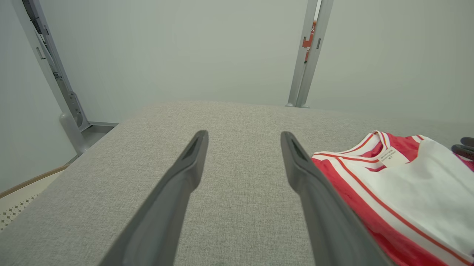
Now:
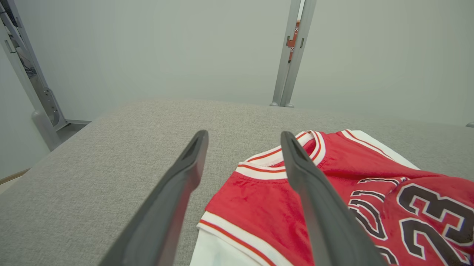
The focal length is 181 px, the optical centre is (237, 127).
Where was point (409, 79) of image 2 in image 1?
[429, 78]
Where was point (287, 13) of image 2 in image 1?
[304, 14]
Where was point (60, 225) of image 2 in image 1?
[103, 220]
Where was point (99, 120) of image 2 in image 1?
[127, 122]
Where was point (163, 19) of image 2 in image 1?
[181, 24]
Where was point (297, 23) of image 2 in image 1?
[314, 23]
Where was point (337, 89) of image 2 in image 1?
[354, 89]
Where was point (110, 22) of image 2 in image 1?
[131, 28]
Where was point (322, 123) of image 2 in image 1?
[343, 123]
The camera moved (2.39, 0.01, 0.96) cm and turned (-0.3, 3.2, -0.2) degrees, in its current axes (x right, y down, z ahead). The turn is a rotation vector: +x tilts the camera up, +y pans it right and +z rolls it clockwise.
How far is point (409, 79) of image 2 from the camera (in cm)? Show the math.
In image 1: (429, 78)
Lens distortion: too large to triangulate
Estimated depth ≈ 69.8 cm
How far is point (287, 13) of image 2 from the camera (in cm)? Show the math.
In image 1: (304, 14)
Lens distortion: small
With the camera's turn undone = (304, 14) rotated by (0.3, -3.2, 0.2) degrees = (293, 15)
Disparity in x = 293 − 287 = 6 px, too small to triangulate
Estimated depth ≈ 59.6 cm
